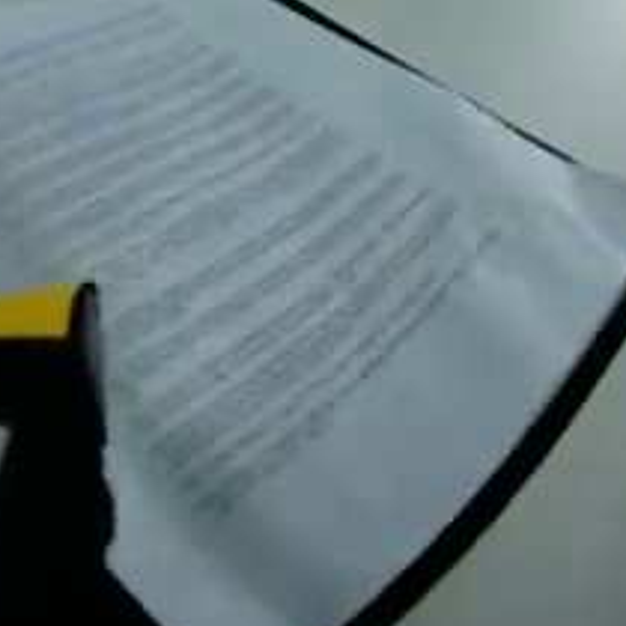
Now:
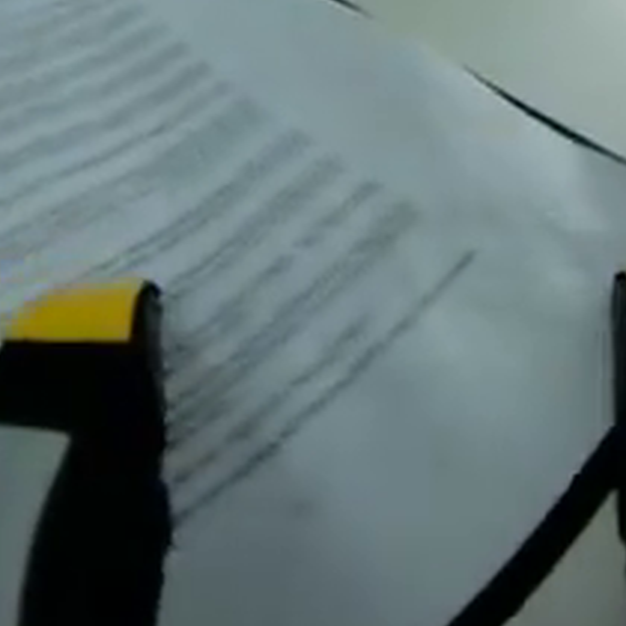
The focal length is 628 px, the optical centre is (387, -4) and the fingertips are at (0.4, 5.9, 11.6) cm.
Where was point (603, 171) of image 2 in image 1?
[585, 184]
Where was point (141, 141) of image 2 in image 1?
[253, 161]
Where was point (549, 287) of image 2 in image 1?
[537, 269]
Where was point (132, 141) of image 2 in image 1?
[246, 163]
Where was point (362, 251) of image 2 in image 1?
[406, 255]
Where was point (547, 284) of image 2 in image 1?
[535, 267]
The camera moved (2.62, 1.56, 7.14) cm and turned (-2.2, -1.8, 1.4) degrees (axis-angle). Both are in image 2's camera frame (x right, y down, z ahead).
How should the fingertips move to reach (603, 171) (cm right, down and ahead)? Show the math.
Match in image 1: (585, 184)
Lens distortion: too large to triangulate
Depth ≈ 15.6 cm
Right of the camera ≈ 5.8 cm
Down from the camera ≈ 4.7 cm
From the fingertips = (right, down, depth) - fingertips = (5.8, 4.7, 15.6) - (0.4, 5.9, 11.6) = (5.4, -1.2, 4.0) cm
Between the fingers? no
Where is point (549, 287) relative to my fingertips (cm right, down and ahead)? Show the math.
Match in image 1: (537, 269)
Lens distortion: too large to triangulate
Depth ≈ 12.6 cm
Right of the camera ≈ 3.6 cm
Down from the camera ≈ 6.5 cm
From the fingertips = (right, down, depth) - fingertips = (3.6, 6.5, 12.6) - (0.4, 5.9, 11.6) = (3.2, 0.6, 1.0) cm
Between the fingers? maybe
